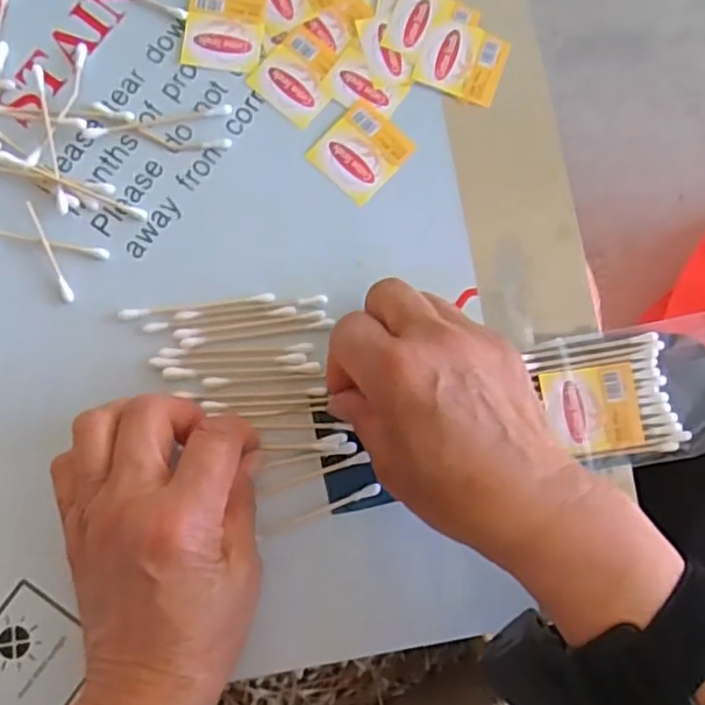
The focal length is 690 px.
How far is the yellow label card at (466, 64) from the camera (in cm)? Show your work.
Edges: (422, 45), (501, 76)
Actual size ≈ 4.4 cm
Size in the image = √((501 − 422)² + (76 − 45)²) = 85 px
Depth = focal length × actual size ÷ size in the image = 690 × 4.4 ÷ 85 = 35.7 cm
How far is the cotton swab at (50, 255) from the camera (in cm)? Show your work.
Edges: (26, 203), (72, 302)
Actual size ≈ 5.2 cm
Size in the image = √((72 − 26)² + (302 − 203)²) = 109 px
Depth = focal length × actual size ÷ size in the image = 690 × 5.2 ÷ 109 = 32.9 cm
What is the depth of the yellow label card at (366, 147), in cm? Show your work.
Edges: (392, 121), (333, 183)
Actual size ≈ 4.3 cm
Size in the image = √((392 − 333)² + (183 − 121)²) = 86 px
Depth = focal length × actual size ÷ size in the image = 690 × 4.3 ÷ 86 = 34.5 cm
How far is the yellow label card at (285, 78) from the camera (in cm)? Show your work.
Edges: (322, 47), (271, 106)
Actual size ≈ 4.0 cm
Size in the image = √((322 − 271)² + (106 − 47)²) = 78 px
Depth = focal length × actual size ÷ size in the image = 690 × 4.0 ÷ 78 = 35.4 cm
